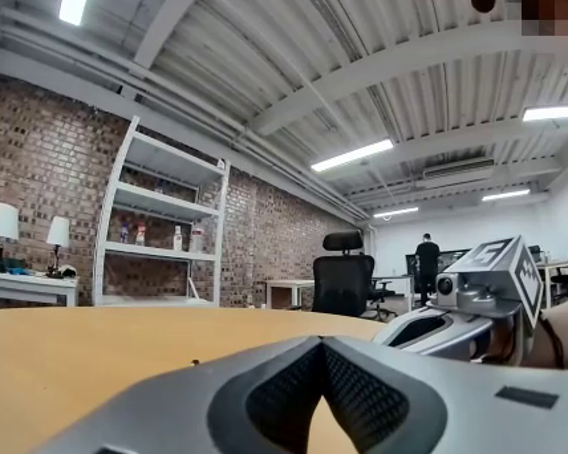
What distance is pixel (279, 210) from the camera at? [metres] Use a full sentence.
Pixel (279, 210) is at a depth of 3.50 m.
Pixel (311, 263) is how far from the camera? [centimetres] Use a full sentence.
In camera coordinates, pixel (311, 263) has a depth of 401 cm.
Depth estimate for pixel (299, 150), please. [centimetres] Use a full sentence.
From where the picture was taken, pixel (299, 150) is about 337 cm away.
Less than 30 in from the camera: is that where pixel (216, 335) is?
yes
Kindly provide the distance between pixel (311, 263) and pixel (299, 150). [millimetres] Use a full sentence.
distance from pixel (311, 263) to pixel (299, 150) is roughly 2206 mm
